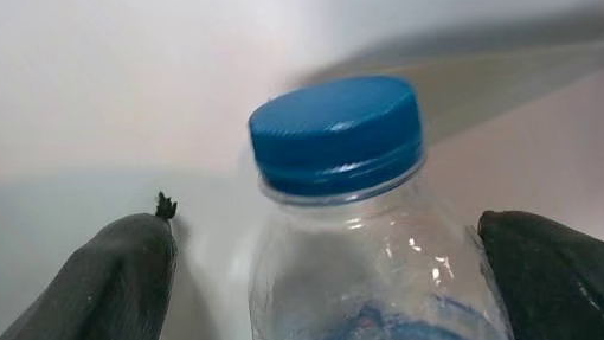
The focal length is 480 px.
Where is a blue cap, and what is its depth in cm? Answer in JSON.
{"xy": [339, 135], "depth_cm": 7.0}
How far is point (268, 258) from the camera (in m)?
0.094
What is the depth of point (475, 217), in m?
0.112
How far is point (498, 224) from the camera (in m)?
0.092
